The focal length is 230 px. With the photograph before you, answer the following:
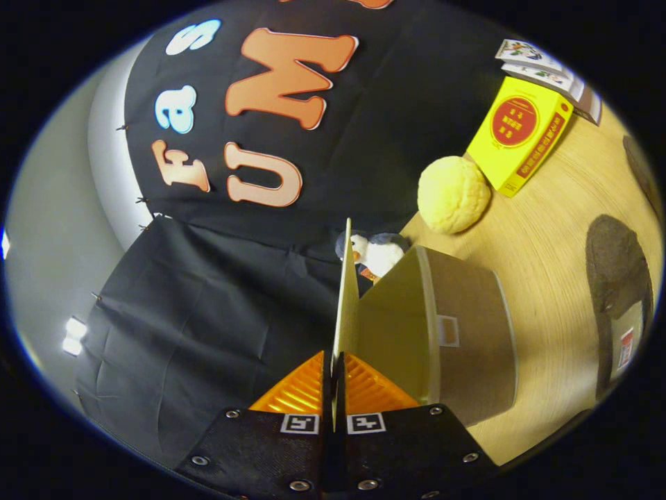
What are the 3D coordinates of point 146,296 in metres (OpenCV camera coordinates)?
(-0.854, 0.233, 0.762)

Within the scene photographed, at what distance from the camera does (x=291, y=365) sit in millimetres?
755

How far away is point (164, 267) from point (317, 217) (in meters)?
0.787

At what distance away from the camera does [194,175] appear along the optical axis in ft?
2.537

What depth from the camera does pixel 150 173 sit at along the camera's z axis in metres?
0.777

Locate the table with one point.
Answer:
(542, 278)

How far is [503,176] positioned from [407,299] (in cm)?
31.2

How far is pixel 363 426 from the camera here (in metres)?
0.058

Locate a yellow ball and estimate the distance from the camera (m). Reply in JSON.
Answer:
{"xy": [453, 194], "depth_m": 0.352}

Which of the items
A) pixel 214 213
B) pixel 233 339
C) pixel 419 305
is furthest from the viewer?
pixel 214 213

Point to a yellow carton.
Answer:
[519,135]

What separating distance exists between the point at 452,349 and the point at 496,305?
0.131 m

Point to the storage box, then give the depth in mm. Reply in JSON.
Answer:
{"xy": [474, 333], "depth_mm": 201}

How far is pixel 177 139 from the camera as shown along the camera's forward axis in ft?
2.022

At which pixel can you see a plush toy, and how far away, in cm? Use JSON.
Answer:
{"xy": [378, 253], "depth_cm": 57.7}

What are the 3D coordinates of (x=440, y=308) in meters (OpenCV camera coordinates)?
(0.111, 0.069, 0.209)

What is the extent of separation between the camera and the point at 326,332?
87.6 centimetres

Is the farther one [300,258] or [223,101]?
[300,258]

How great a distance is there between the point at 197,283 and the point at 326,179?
745mm

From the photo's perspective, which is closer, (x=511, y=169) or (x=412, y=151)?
(x=511, y=169)

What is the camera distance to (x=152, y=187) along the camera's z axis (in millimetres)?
870

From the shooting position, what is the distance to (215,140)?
2.037ft
